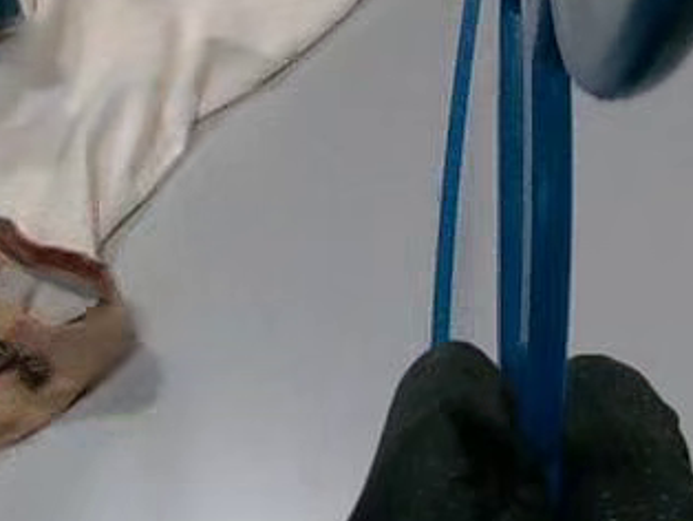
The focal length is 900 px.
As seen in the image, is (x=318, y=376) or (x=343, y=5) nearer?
(x=318, y=376)

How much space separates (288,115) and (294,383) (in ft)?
0.533

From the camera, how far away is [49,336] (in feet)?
0.820

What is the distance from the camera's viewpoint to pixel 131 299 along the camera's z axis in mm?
295

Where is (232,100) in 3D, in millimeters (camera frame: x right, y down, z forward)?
(-48, -69, 399)

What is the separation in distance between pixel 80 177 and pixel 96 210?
0.70 inches

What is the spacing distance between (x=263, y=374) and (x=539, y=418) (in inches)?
7.30

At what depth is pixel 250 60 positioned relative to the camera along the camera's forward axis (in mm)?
413

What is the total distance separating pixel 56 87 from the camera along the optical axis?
0.374m

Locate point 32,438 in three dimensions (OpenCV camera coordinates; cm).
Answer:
(-8.5, 4.9, 25.1)

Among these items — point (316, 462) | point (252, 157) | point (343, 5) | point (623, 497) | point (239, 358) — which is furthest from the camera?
point (343, 5)

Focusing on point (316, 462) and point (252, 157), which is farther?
point (252, 157)

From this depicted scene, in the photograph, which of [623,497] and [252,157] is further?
[252,157]

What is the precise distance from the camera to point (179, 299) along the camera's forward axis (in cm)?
29.1

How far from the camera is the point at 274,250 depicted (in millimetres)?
302

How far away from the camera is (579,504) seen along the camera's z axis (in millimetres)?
68

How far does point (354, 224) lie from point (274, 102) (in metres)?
0.109

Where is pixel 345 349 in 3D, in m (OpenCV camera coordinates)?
(0.000, 0.026, 0.258)

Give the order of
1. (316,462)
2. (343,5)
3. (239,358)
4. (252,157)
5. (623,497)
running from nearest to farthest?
(623,497), (316,462), (239,358), (252,157), (343,5)

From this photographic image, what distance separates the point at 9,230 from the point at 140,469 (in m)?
0.110

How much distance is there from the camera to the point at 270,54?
1.377ft

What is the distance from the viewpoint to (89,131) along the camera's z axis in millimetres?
353

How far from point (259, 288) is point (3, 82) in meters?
0.152
